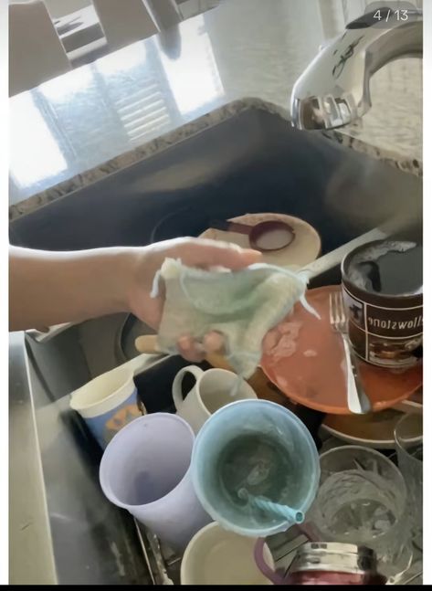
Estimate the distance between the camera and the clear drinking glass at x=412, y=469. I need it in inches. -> 29.1 in
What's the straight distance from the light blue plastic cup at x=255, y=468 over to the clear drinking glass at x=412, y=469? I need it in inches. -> 5.2 in
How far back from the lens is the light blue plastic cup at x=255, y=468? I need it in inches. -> 29.4 in
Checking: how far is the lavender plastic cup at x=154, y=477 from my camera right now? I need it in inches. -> 31.2 in
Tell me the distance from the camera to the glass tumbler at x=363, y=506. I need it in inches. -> 30.1 in
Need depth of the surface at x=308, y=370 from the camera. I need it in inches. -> 33.1 in
